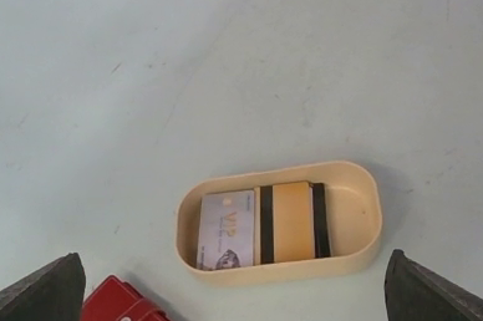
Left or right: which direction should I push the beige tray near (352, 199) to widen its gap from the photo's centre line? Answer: right
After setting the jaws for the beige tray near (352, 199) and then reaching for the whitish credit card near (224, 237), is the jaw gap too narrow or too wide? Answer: too wide
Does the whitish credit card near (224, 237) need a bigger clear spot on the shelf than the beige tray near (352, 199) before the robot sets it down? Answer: no
